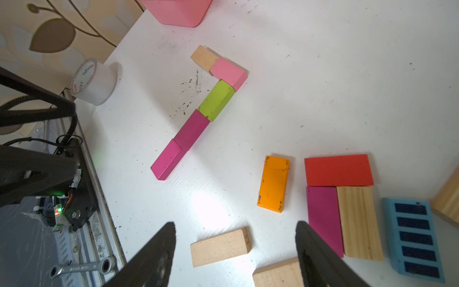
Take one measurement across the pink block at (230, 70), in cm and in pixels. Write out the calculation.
True span ≈ 2.8 cm
Opposite edges: (224, 80), (234, 65)
Span in pixels = √((234 − 224)² + (80 − 65)²) = 18 px
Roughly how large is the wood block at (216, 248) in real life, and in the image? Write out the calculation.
True span ≈ 7.7 cm
Opposite edges: (191, 255), (249, 239)
Span in pixels = √((249 − 191)² + (255 − 239)²) = 60 px
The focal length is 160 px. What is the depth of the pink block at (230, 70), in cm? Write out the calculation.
Depth = focal length × true span / span in pixels = 160 × 2.8 / 18 = 24.9 cm
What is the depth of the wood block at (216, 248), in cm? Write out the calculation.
Depth = focal length × true span / span in pixels = 160 × 7.7 / 60 = 20.5 cm
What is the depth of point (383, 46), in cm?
19.8
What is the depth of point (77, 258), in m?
0.281
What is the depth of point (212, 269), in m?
0.201
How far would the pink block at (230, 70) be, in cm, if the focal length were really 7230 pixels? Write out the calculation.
Depth = focal length × true span / span in pixels = 7230 × 2.8 / 18 = 1124.7 cm
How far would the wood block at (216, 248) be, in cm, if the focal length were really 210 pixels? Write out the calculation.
Depth = focal length × true span / span in pixels = 210 × 7.7 / 60 = 26.9 cm
